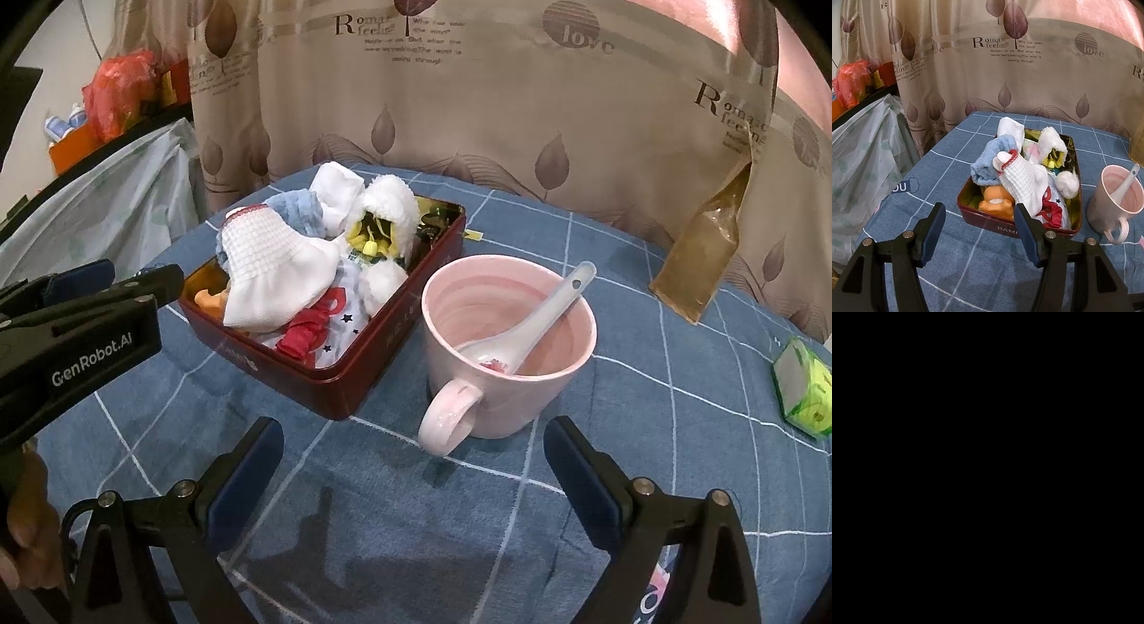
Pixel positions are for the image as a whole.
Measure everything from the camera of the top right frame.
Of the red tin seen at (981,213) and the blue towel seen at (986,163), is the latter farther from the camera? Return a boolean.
True
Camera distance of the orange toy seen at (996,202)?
Around 19.0 centimetres
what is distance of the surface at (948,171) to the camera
Around 31.7 centimetres
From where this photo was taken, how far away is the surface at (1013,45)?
Around 36.7 centimetres
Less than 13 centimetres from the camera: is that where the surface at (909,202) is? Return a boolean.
False
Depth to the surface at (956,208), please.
Around 24.2 centimetres
